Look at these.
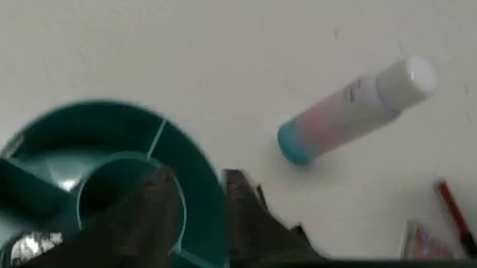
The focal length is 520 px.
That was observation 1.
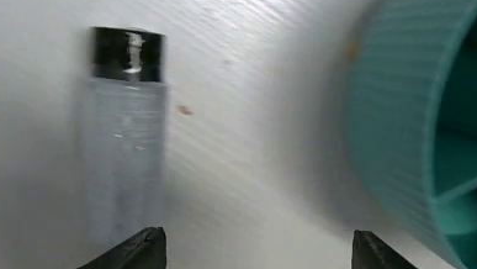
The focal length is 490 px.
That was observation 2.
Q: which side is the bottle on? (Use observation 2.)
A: left
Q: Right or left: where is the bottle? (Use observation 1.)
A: right
